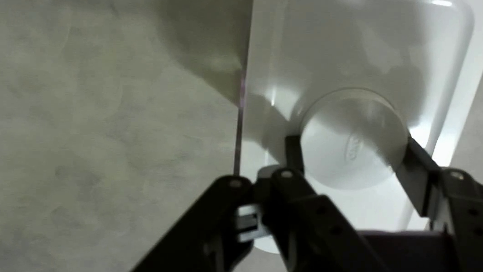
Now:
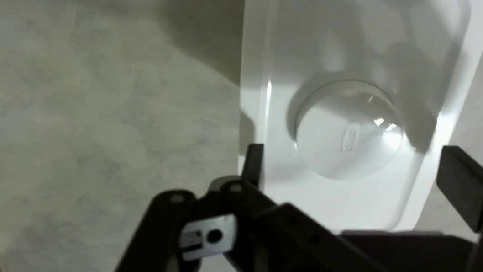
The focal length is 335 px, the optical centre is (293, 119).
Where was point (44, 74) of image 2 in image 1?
[31, 86]
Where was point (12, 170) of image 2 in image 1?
out of view
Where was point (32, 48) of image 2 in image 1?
[22, 61]
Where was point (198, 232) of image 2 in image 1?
on the gripper
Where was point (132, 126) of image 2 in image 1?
[115, 140]
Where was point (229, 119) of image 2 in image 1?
[212, 137]
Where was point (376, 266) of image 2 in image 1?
on the gripper
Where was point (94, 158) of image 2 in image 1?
[73, 171]
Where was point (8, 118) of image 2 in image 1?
out of view
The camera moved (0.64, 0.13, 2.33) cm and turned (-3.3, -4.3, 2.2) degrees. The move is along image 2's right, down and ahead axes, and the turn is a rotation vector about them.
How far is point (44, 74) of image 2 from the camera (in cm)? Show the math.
In image 1: (31, 86)
Lens distortion: small
Without the rotation = (31, 86) rotated by (3.3, 4.3, -2.2) degrees = (67, 78)
Parallax in x = 67 - 44 = 23 px
Pixels from centre = 67 - 293 = -226 px
Depth = (focal length × move right - pixels from centre × move ahead) / parallax = (335 × 0.64 - (-226) × 2.33) / 23 = (214.4 - (-526.58)) / 23 = 740.98 / 23 = 32.2 cm
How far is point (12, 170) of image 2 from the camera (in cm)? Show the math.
In image 1: out of view, so can't triangulate
Estimated depth ≈ 37.9 cm
